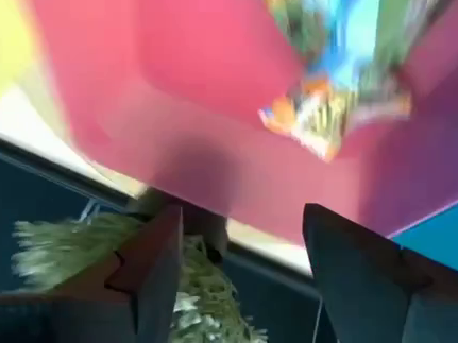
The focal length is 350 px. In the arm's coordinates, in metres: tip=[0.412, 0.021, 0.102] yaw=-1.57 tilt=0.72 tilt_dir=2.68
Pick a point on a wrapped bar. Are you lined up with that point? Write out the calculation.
Wrapped bar: at (334, 62)
Going straight down, the gripper lands at: (300, 53)
Gap right in the image ~ 0.014 m
Gap up in the image ~ 0.008 m (measured in the arm's xy plane; from this camera angle, the point appears below the landing spot)
Image right, in the arm's axes = (cos(yaw), sin(yaw)) = (cos(-1.57), sin(-1.57)) = (0.001, -1.000)
Image up, in the arm's axes = (-sin(yaw), cos(yaw)) = (1.000, 0.001)
Move = gap right * image right + gap up * image up = 0.014 * (0.001, -1.000) + 0.008 * (1.000, 0.001) = (0.008, -0.014) m
New position = tip + move = (0.412, 0.021) + (0.008, -0.014) = (0.420, 0.007) m
Length of the move = sqrt(0.008**2 + (-0.014)**2) = 0.016 m
Lined up (within 0.02 m)? 0.016 < 0.02, so yes
